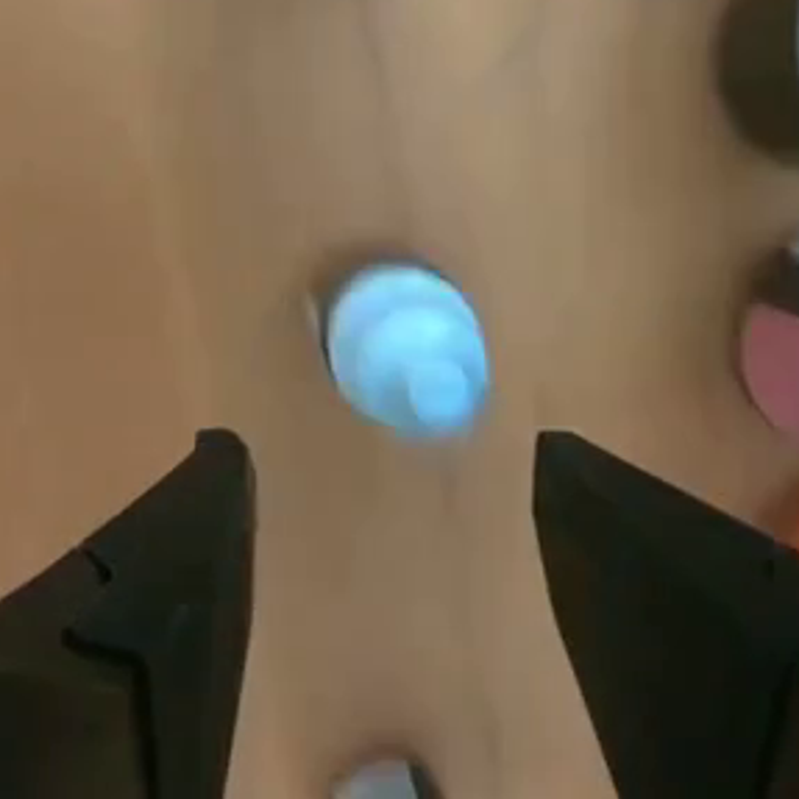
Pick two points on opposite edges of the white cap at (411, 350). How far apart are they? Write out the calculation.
True size ≈ 2.0 cm
Edges: (327, 350), (483, 350)
Size in the image = 483 - 327 = 156 px
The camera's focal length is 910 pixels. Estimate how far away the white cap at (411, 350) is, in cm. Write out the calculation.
Depth = focal length × true size / size in the image = 910 × 2.0 / 156 = 11.7 cm
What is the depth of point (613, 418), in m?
0.138
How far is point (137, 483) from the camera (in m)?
0.135
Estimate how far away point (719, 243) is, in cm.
13.5
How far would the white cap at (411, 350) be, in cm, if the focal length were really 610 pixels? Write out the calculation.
Depth = focal length × true size / size in the image = 610 × 2.0 / 156 = 7.8 cm
